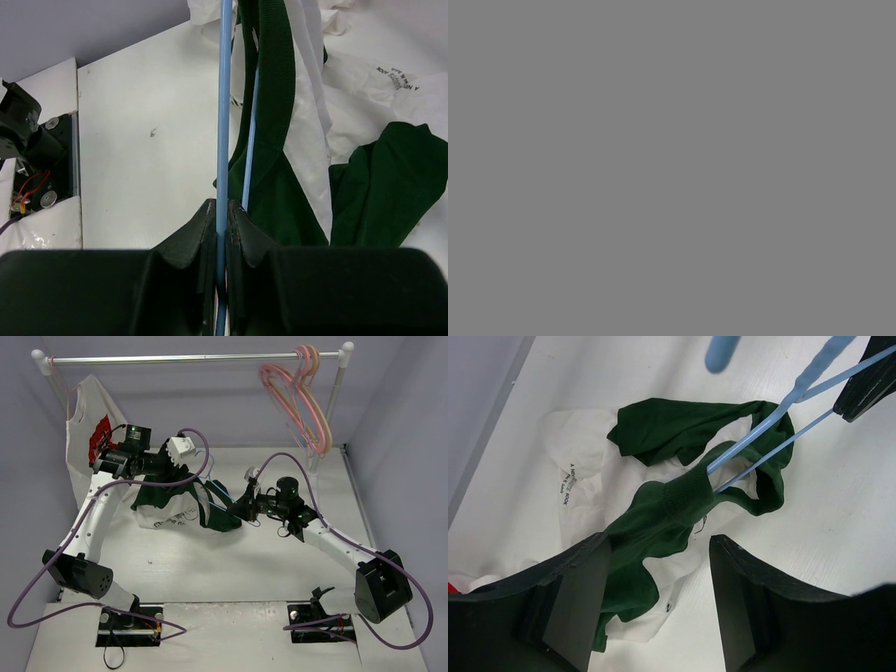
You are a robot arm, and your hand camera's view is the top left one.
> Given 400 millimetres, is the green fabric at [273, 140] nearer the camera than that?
yes
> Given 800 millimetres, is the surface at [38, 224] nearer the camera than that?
yes
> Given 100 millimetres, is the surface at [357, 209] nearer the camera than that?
no
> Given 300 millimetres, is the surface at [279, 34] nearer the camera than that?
yes
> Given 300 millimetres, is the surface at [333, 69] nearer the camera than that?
no
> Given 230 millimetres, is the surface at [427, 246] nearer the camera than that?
no
